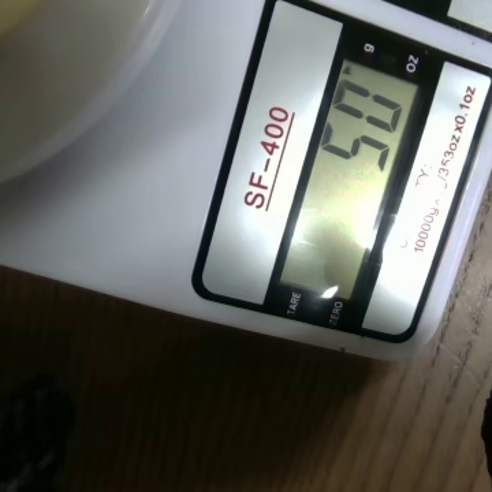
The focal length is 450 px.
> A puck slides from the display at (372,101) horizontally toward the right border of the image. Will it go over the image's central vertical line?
no
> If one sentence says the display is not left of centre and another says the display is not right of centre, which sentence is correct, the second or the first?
the first
